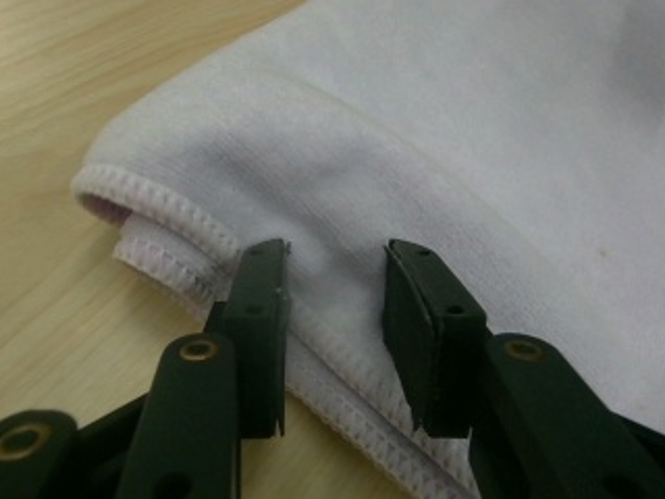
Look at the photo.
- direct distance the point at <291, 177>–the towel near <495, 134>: 10.6 centimeters.
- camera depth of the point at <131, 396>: 9.8 centimeters.
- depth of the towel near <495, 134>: 17.4 centimeters.
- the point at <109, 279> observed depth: 10.9 centimeters.
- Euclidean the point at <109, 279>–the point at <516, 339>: 9.2 centimeters.
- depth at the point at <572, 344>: 11.8 centimeters.
